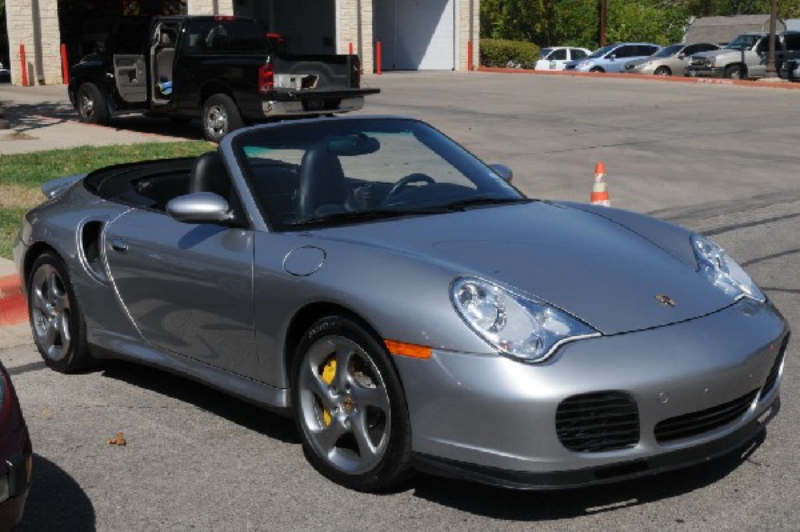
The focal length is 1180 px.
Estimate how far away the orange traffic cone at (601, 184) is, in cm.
1006.2
